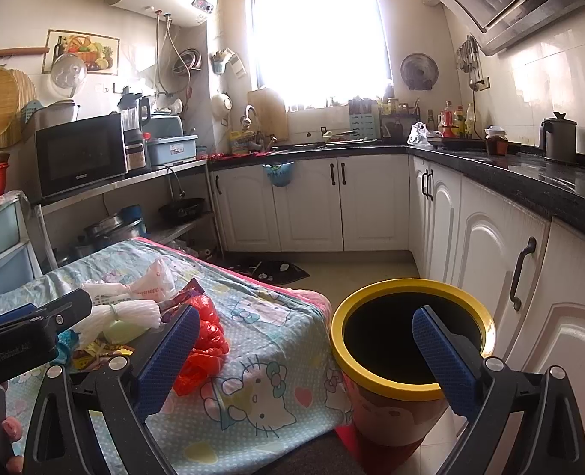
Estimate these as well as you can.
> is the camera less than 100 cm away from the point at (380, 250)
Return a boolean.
False
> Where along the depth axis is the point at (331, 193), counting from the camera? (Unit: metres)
1.523
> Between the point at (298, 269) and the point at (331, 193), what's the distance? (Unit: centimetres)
53.0
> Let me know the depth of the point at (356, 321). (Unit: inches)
17.6
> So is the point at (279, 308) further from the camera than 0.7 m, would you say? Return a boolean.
False
